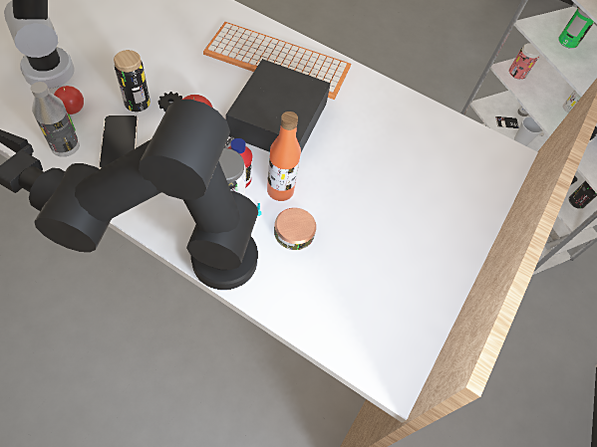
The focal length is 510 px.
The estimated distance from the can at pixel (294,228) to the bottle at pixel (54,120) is 52.5 cm.
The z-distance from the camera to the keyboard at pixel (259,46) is 131.9 cm.
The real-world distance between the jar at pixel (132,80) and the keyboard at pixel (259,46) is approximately 37.4 cm.
